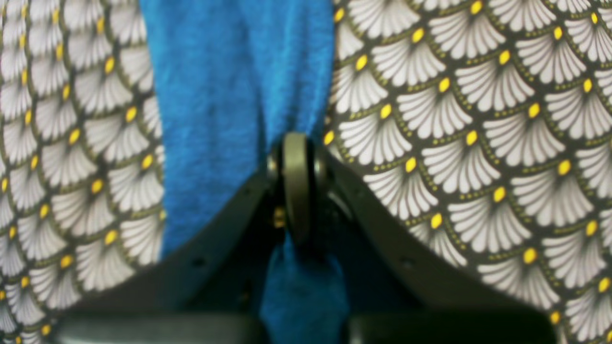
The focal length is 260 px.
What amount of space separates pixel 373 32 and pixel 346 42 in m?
0.013

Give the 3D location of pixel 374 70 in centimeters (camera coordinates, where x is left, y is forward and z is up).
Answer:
(-3.2, 12.2, 4.8)

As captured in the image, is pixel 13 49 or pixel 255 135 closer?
pixel 255 135

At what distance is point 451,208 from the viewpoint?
0.112 metres

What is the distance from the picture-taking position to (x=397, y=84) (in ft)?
0.394

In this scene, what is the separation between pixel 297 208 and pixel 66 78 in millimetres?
147

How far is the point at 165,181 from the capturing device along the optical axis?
4.90 inches

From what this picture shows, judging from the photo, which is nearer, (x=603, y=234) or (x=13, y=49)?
(x=603, y=234)

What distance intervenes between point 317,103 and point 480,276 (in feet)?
0.334

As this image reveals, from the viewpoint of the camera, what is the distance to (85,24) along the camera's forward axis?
0.142 meters

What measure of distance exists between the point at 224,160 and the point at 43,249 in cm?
10.3

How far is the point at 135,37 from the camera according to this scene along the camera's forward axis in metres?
0.137

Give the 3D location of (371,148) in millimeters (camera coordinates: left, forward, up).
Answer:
(-29, 118, 11)

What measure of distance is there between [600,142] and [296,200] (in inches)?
5.12

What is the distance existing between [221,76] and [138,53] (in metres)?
0.050

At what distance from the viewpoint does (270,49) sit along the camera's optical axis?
12.8 cm

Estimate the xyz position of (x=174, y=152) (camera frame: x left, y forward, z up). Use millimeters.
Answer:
(63, 124, 9)

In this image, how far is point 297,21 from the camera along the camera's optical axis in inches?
4.94

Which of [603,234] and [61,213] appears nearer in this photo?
[603,234]

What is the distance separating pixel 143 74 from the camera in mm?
134

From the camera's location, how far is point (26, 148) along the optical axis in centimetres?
13.7
